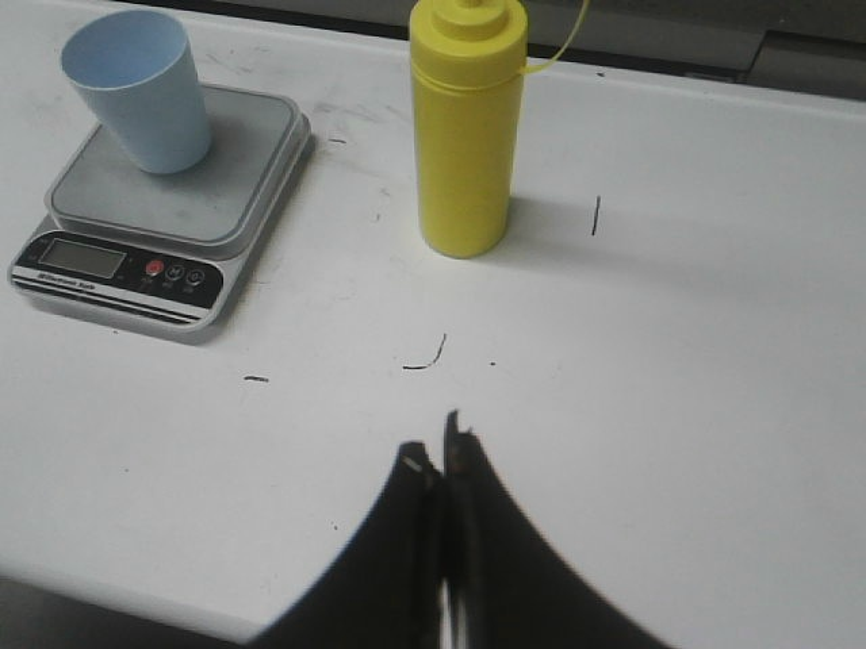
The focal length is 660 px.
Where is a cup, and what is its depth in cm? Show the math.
Location: (127, 64)
Edge pixels: (100, 122), (191, 59)
Size in the image = sqrt((191 - 100)**2 + (122 - 59)**2) = 111 px
Physical size ~ 7.0 cm
Distance = focal length * physical size / size in the image = 660 * 7.0 / 111 = 41.6 cm
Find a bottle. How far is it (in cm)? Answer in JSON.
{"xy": [467, 43], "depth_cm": 33.3}
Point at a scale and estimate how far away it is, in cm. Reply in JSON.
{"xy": [149, 253], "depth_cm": 44.3}
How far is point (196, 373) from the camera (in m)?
0.42
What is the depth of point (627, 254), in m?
0.47
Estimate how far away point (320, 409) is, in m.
0.41
